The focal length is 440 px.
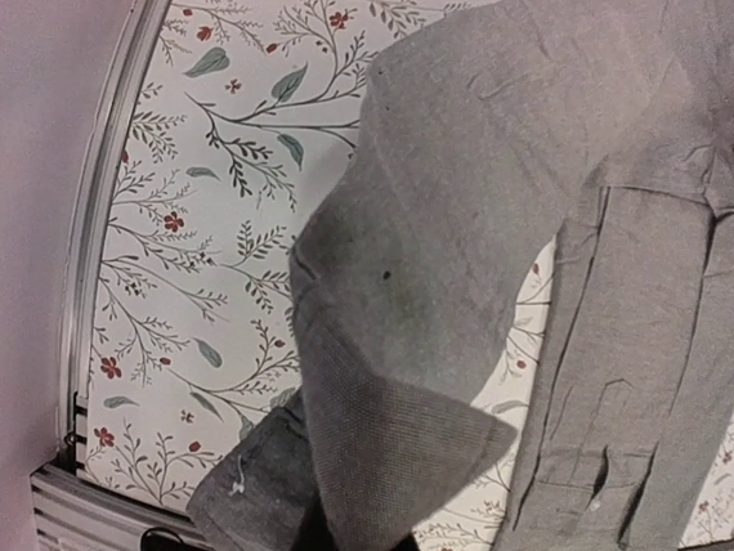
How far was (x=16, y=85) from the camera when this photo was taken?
18.9 centimetres

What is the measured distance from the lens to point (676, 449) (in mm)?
322

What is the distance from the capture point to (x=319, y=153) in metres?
0.282

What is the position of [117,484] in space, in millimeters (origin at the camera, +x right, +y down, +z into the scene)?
(-207, 178, 300)

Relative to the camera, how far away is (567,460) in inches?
12.30

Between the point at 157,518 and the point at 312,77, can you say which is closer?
the point at 312,77

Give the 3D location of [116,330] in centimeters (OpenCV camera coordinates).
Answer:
(-18.3, 4.2, 28.6)

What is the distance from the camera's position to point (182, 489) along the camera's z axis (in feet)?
0.993

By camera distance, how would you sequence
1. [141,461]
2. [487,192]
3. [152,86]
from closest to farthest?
[487,192]
[152,86]
[141,461]

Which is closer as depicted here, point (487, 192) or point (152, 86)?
point (487, 192)

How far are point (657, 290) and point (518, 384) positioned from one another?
13.6 cm

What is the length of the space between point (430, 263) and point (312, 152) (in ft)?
0.424

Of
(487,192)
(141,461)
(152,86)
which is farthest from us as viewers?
(141,461)

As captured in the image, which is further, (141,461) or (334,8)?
(141,461)

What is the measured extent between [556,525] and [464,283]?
10.45 inches

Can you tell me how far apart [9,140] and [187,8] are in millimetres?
158

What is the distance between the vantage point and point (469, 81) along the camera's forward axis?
0.199m

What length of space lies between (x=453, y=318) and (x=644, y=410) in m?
0.238

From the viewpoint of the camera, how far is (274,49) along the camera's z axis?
27.1 centimetres

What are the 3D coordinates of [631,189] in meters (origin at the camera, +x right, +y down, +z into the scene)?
(0.201, -0.062, 0.287)

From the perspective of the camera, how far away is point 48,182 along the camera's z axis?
246 millimetres

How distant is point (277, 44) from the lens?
0.271 m

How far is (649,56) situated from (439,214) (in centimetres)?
22.7
